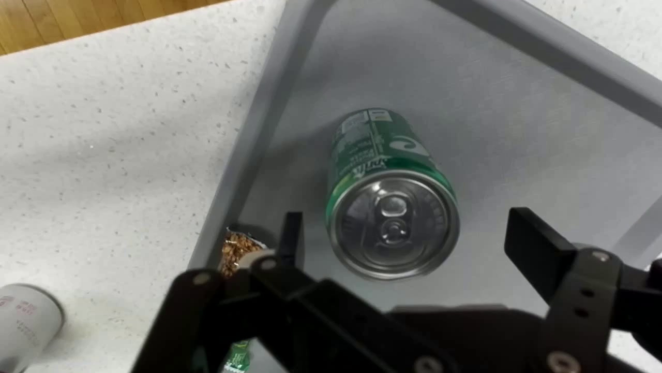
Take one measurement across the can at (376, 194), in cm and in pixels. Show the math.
Real span ≈ 5.0 cm
Opposite edges: (327, 204), (449, 181)
Span in pixels = √((449 - 327)² + (204 - 181)²) = 124 px
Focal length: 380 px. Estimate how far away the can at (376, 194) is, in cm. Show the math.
Depth = focal length × real span / span in pixels = 380 × 5.0 / 124 = 15.3 cm
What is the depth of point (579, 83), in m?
0.23
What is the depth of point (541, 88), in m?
0.24
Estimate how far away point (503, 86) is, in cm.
23.5
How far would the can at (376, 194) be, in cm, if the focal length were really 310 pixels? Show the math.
Depth = focal length × real span / span in pixels = 310 × 5.0 / 124 = 12.5 cm
